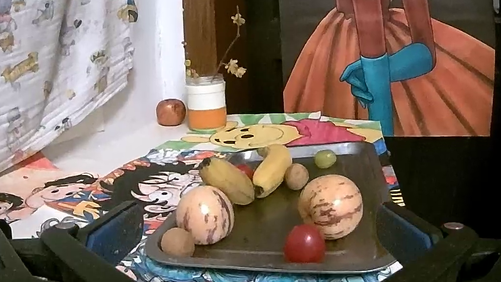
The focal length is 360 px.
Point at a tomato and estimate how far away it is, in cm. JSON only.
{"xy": [304, 245], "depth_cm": 24.3}
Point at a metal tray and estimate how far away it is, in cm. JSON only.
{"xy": [264, 223], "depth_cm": 32.8}
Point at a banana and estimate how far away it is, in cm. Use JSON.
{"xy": [219, 173], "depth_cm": 31.8}
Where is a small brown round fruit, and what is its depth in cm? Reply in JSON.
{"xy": [171, 110], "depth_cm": 76.6}
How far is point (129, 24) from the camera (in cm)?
66.6
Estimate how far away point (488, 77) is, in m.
0.835
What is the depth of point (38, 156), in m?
0.484
